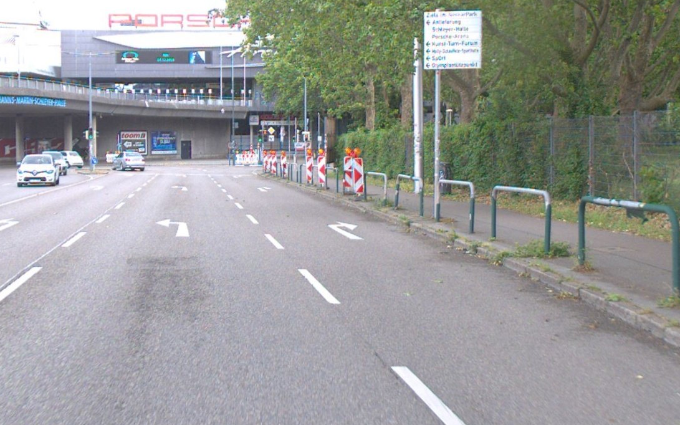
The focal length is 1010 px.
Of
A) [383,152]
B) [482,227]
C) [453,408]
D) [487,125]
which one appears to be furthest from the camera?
[383,152]

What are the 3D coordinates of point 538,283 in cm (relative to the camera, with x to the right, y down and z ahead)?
(242, 82, 1254)

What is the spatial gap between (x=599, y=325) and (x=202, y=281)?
4626 millimetres

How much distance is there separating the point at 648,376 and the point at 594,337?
1.53m

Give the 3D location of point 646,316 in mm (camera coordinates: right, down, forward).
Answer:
(2831, 908, 9560)

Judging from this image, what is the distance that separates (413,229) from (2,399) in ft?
51.9

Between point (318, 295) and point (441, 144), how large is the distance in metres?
25.8

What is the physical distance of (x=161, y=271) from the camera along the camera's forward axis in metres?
12.7

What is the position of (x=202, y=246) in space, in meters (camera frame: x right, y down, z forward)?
(-2.24, 0.52, 16.29)

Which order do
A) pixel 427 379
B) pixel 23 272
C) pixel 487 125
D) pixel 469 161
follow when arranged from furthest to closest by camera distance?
pixel 469 161 > pixel 487 125 > pixel 23 272 > pixel 427 379

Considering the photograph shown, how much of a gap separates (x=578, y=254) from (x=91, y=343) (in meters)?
7.21

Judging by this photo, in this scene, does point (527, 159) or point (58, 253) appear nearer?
point (58, 253)

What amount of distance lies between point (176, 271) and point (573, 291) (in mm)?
4917

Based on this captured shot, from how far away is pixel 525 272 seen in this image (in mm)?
13584

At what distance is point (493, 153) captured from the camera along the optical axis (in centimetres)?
3070

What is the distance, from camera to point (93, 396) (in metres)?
6.23

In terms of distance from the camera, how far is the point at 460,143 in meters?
34.3

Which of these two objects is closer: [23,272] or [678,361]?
[678,361]

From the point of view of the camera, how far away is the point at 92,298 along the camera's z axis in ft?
33.6

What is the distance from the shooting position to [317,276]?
41.0 feet

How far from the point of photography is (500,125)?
29403 mm

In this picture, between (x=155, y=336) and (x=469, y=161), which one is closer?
(x=155, y=336)

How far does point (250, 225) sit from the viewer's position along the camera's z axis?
21.2 metres
